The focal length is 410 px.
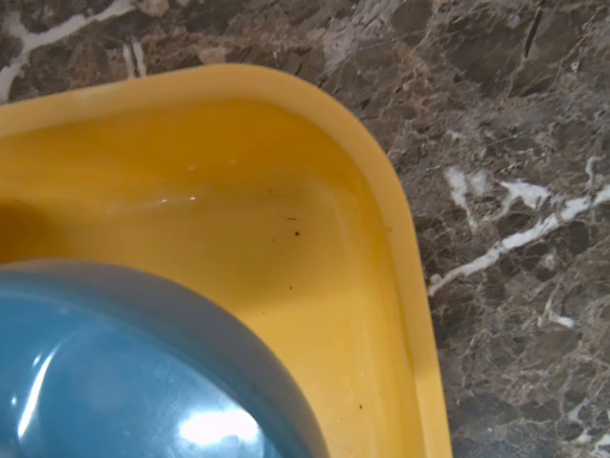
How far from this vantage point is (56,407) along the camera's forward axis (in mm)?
119

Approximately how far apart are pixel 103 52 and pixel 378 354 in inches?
6.88

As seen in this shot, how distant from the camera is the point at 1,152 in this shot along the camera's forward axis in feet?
0.450

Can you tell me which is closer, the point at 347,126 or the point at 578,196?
the point at 347,126

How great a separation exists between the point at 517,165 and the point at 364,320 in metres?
0.090

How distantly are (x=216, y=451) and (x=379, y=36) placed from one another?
160mm

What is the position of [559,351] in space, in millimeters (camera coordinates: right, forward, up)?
(114, 171, -51)

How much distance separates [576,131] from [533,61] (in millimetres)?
32

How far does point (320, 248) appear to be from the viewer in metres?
0.181

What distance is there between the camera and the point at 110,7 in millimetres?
196

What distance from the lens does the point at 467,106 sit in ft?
0.569

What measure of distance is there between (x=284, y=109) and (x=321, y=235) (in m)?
0.077

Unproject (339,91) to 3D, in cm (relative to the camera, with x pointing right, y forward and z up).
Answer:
(1.6, 18.1, 5.4)

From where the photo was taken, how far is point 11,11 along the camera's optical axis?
203 mm

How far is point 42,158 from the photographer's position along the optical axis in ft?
0.483

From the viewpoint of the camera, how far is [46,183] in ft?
0.579

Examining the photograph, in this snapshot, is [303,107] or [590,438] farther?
[590,438]

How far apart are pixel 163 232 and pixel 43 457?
0.096 meters

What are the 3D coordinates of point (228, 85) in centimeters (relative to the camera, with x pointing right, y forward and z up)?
(-1.9, 11.4, 3.4)

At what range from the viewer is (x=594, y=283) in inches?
6.60
